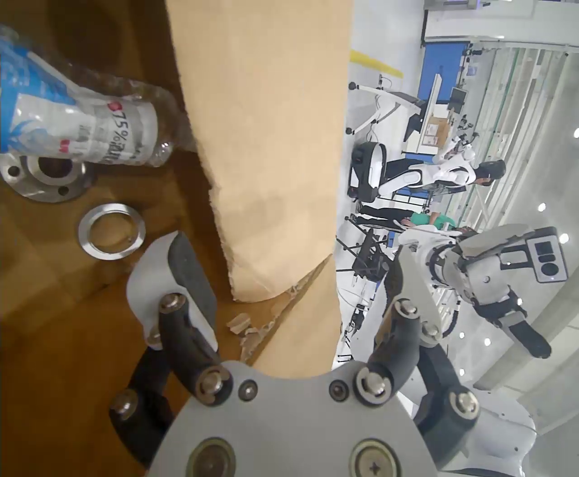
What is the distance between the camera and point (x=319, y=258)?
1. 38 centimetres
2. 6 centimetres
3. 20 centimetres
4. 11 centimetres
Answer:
3
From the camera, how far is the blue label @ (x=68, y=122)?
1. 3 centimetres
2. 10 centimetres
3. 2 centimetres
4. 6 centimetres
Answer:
2
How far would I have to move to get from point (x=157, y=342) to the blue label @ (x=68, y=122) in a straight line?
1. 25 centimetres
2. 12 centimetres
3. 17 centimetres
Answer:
2
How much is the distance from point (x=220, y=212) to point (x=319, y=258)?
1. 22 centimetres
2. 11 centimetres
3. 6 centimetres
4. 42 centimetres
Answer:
2
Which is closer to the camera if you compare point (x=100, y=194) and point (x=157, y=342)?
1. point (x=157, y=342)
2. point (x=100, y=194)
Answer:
1
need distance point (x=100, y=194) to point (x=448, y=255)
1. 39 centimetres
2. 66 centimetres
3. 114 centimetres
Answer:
1
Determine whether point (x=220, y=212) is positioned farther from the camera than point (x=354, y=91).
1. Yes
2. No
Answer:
2
